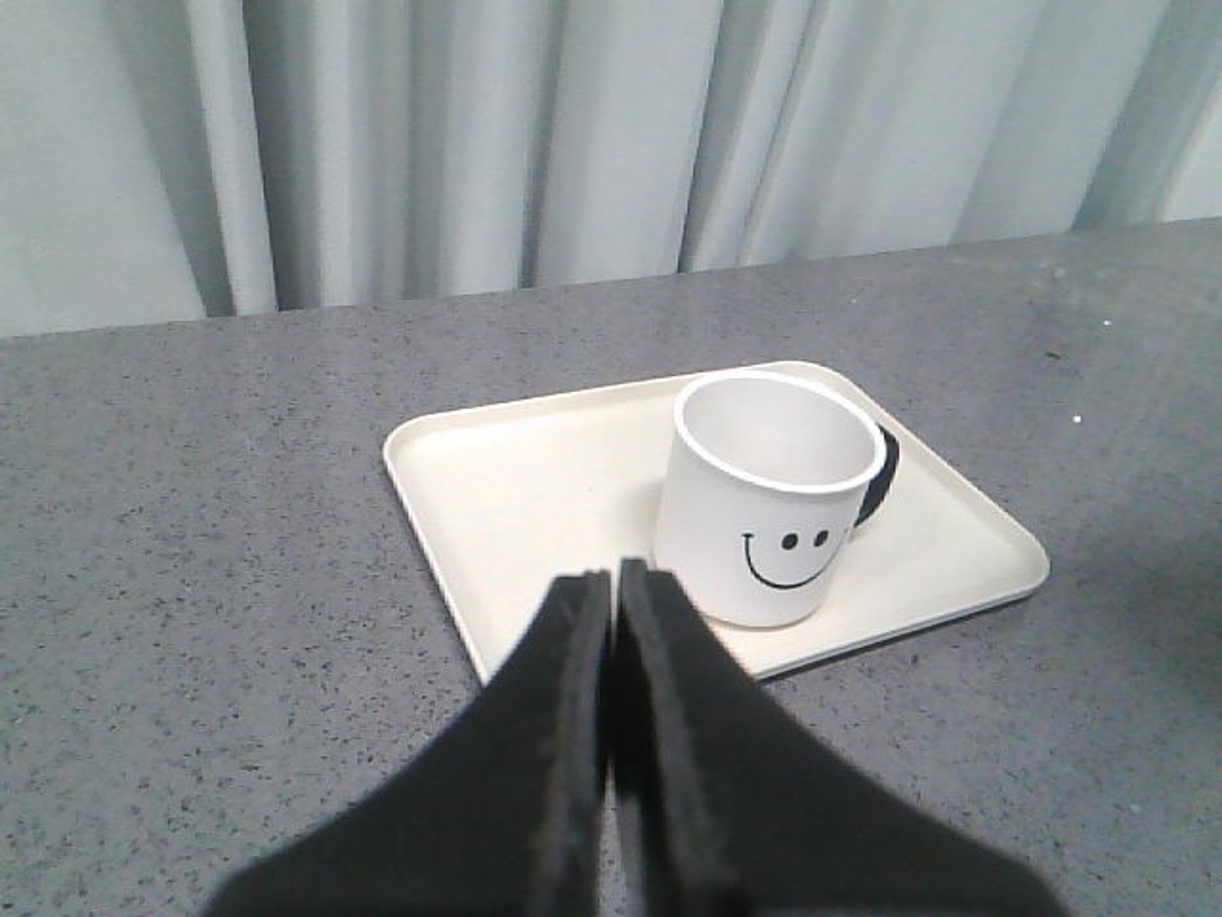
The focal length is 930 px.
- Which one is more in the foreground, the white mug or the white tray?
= white mug
